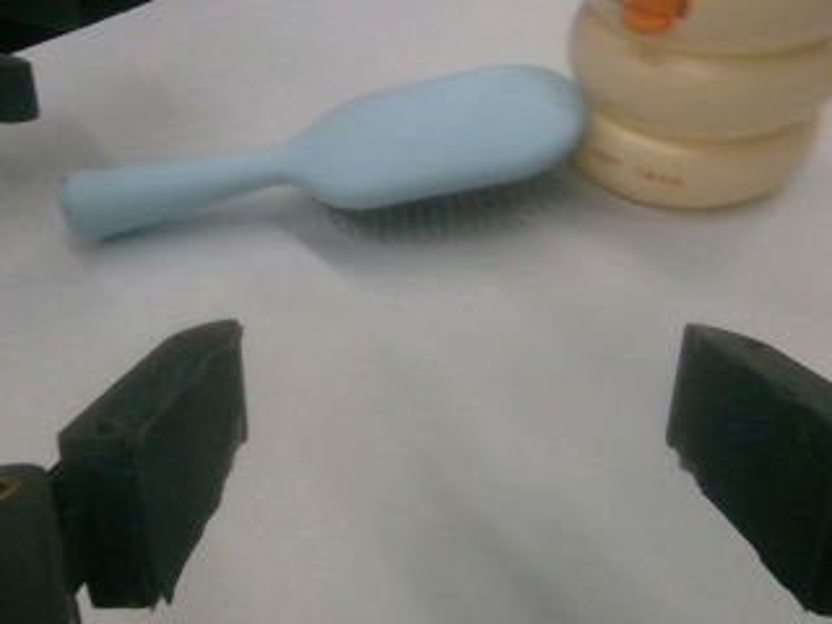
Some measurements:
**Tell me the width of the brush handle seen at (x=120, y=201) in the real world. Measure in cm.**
2.3 cm

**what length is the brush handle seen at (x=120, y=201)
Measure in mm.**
It measures roughly 97 mm.

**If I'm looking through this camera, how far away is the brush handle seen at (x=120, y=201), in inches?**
9.7 in.

